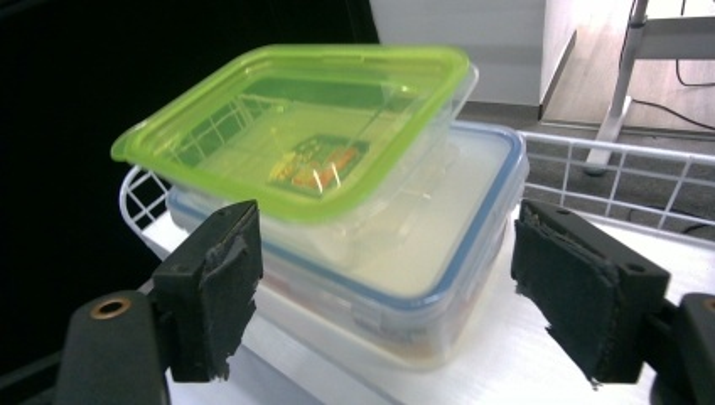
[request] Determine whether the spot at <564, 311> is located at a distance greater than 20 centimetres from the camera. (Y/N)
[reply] N
